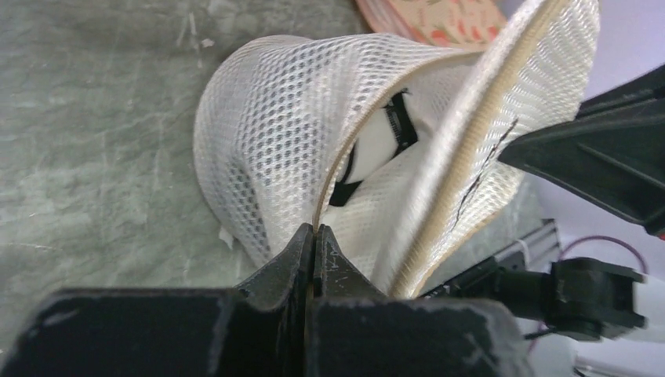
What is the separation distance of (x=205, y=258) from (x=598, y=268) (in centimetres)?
40.9

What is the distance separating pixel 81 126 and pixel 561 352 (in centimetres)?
77.2

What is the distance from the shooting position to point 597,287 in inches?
14.29

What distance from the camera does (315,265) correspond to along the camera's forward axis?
98 mm

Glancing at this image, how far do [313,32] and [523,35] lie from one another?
0.241m

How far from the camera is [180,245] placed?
0.729ft

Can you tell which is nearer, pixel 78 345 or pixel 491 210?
pixel 78 345

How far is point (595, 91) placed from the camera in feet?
1.933

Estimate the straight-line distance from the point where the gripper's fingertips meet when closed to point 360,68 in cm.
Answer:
8.2

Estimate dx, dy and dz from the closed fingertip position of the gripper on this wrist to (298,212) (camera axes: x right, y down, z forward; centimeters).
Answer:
(-1.0, -0.7, 1.6)

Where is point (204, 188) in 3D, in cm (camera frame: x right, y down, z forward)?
(-8.6, -0.1, 22.7)

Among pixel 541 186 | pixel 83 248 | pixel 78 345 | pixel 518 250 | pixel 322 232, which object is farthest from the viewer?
pixel 541 186

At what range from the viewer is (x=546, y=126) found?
172mm

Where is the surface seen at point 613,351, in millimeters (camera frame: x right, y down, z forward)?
(514, 293, 611)

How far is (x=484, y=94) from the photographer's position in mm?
117

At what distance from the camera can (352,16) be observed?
35.5cm

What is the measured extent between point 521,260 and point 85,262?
0.569 meters

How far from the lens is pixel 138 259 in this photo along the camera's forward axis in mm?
205

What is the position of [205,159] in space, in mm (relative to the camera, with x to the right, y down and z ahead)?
(-80, -20, 214)

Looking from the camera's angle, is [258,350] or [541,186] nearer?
[258,350]

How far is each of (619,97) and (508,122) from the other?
6.6 centimetres

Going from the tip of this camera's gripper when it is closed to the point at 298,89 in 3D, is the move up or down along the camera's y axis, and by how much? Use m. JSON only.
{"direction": "up", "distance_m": 0.069}

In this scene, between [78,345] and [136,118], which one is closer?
[78,345]

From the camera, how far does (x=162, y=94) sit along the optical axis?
225mm

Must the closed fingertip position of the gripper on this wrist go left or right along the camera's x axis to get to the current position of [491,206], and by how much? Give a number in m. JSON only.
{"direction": "right", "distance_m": 0.098}

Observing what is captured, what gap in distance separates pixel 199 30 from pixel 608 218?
714 millimetres

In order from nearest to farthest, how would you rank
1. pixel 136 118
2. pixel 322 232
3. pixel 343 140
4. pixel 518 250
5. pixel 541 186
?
1. pixel 322 232
2. pixel 343 140
3. pixel 136 118
4. pixel 518 250
5. pixel 541 186
